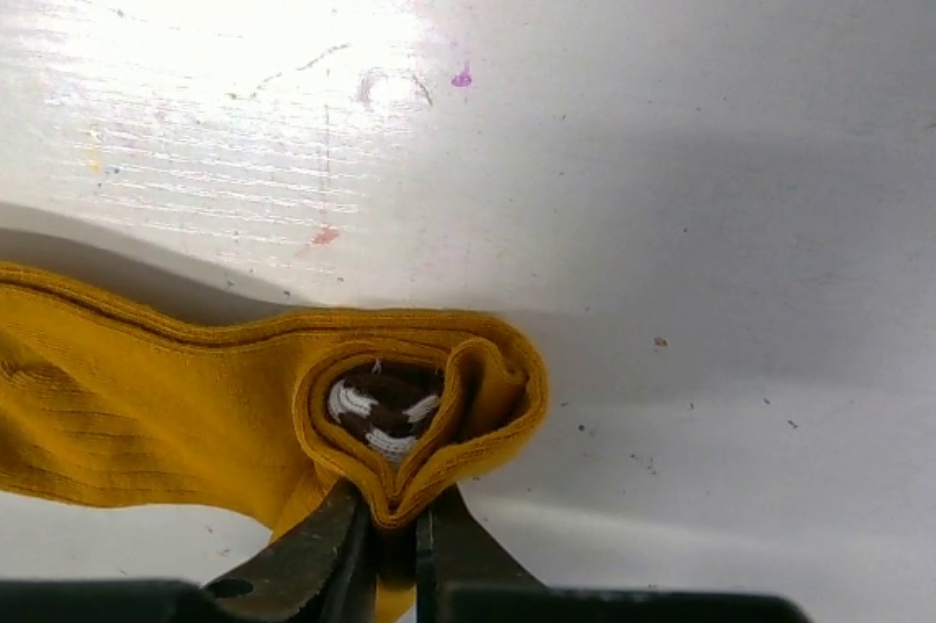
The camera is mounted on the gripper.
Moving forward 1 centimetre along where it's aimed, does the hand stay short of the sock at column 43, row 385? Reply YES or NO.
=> YES
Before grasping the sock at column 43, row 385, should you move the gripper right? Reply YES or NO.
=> NO
